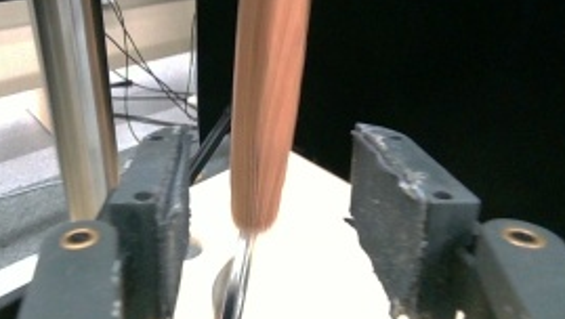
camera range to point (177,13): 88.4in
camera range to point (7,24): 69.2in
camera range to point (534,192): 43.7in
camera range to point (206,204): 23.4in
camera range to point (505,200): 46.1in
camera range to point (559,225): 43.2in
